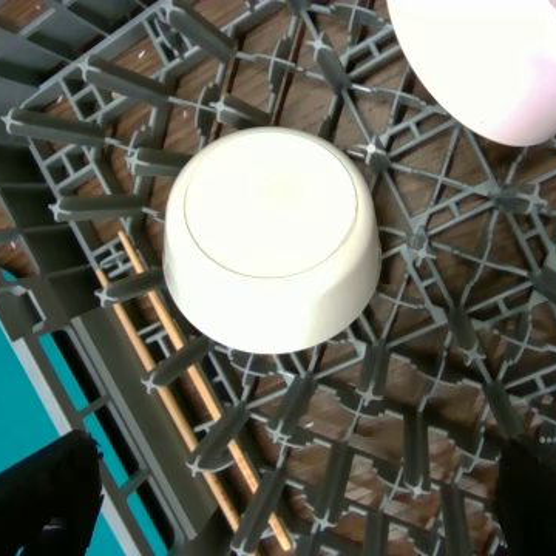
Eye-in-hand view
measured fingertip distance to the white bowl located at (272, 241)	5 inches
